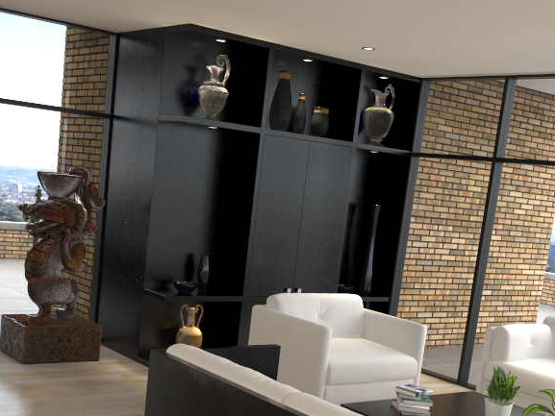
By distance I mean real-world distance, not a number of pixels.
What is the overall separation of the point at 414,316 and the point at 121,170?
3089mm

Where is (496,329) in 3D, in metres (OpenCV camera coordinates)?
(1.63, 0.90, 6.29)

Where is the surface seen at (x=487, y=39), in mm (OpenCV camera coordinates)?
(1420, -1122, 6040)

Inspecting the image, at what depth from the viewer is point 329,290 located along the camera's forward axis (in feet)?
25.8

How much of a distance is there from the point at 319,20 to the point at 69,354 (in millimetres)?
3235

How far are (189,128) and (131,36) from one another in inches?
37.6

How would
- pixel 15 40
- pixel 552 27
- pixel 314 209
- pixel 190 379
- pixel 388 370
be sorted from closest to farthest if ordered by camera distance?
pixel 190 379 < pixel 552 27 < pixel 388 370 < pixel 15 40 < pixel 314 209

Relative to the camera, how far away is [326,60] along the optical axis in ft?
24.9

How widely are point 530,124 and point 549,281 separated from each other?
134 centimetres

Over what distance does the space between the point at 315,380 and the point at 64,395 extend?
178 cm

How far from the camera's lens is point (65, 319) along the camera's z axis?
7032 millimetres

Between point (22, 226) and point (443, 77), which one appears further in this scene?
point (443, 77)

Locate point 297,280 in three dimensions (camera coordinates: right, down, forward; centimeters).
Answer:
(18, 65, 762)

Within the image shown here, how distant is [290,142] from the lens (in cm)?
742

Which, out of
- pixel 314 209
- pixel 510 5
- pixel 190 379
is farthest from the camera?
pixel 314 209

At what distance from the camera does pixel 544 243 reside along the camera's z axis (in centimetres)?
714

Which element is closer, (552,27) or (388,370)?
(552,27)

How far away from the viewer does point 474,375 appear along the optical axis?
298 inches

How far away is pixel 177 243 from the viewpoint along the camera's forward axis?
722 centimetres

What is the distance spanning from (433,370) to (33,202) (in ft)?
13.0

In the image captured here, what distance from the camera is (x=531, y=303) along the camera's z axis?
23.6ft

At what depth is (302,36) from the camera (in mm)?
6767

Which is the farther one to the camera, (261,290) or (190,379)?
(261,290)
